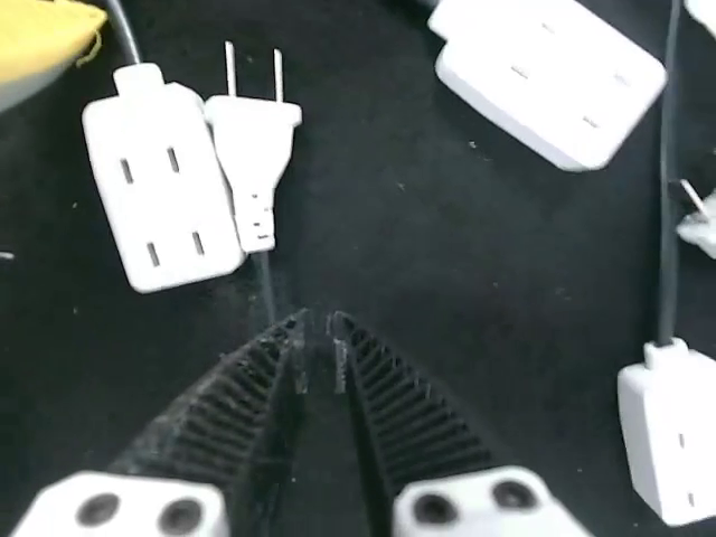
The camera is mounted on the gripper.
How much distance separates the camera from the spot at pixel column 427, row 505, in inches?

3.0 in

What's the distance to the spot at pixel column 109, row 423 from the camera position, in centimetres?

16.3 cm

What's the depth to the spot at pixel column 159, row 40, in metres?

0.137 m

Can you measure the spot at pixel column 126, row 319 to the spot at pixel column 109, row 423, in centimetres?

3.6 cm

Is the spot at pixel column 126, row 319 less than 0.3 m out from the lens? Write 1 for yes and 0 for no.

1

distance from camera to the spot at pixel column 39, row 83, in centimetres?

11.4 cm

